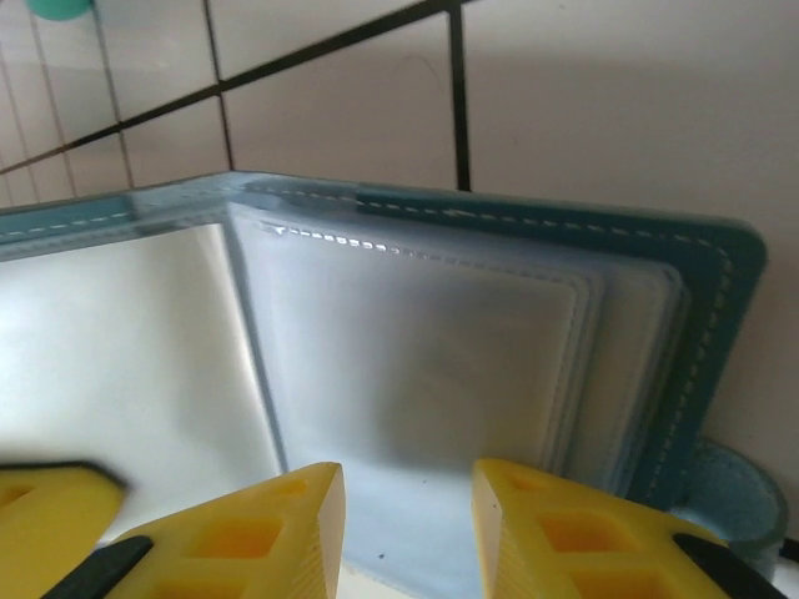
Q: Is the gripper lined up with the wallet to within 1 cm?
A) No
B) Yes
A: A) No
Q: Tell me how much farther the gripper must advance to line up with the wallet. Measure in centimetres.
A: 1.1 cm
